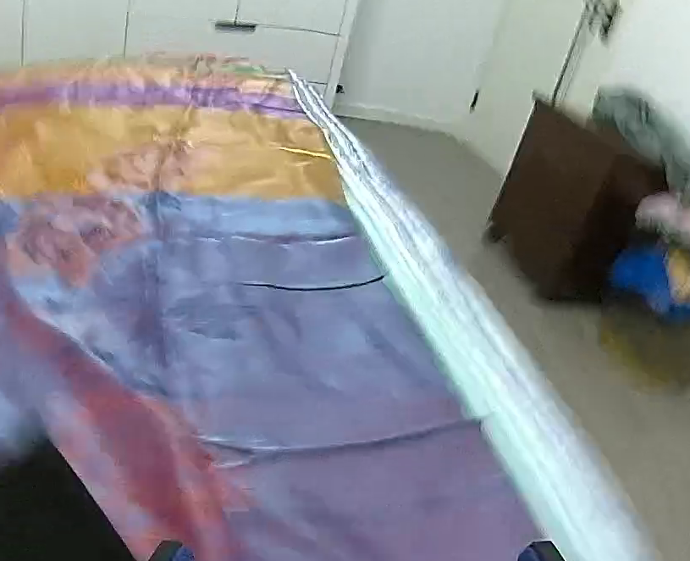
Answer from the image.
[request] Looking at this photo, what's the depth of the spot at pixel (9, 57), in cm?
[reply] 149.4 centimetres
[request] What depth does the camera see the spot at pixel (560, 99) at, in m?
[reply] 1.999 metres
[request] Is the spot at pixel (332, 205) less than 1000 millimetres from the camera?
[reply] yes
